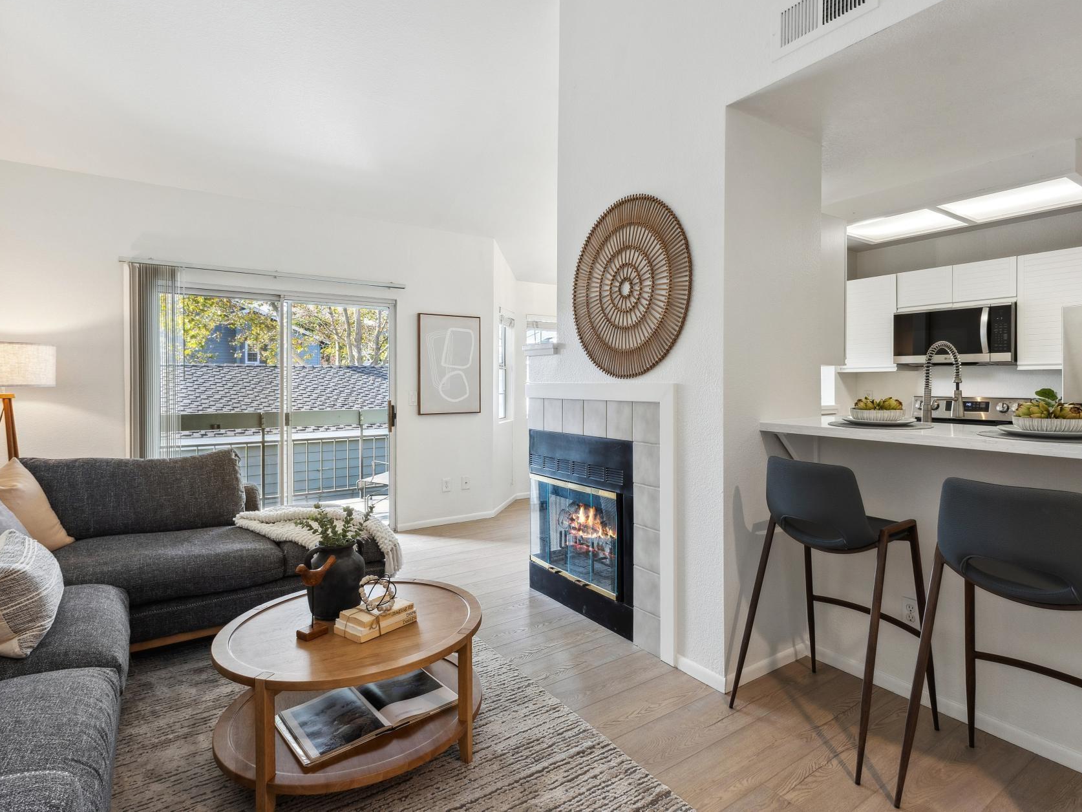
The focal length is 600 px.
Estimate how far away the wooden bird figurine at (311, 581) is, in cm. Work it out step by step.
Opposite edges: (307, 567), (307, 641)
Real span ≈ 23.0 cm
Apparent span = 641 − 567 = 74 px
Depth = focal length × real span / apparent span = 600 × 23.0 / 74 = 186.5 cm
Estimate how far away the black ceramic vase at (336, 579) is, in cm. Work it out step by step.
Opposite edges: (333, 547), (333, 620)
Real span ≈ 23.5 cm
Apparent span = 620 − 547 = 73 px
Depth = focal length × real span / apparent span = 600 × 23.5 / 73 = 193.2 cm
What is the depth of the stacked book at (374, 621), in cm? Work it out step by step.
Opposite edges: (333, 632), (414, 606)
Real span ≈ 26.4 cm
Apparent span = √((414 − 333)² + (632 − 606)²) = 85 px
Depth = focal length × real span / apparent span = 600 × 26.4 / 85 = 186.4 cm
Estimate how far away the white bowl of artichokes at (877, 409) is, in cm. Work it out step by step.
Opposite edges: (849, 410), (905, 412)
Real span ≈ 20.2 cm
Apparent span = √((905 − 849)² + (412 − 410)²) = 56 px
Depth = focal length × real span / apparent span = 600 × 20.2 / 56 = 216.4 cm
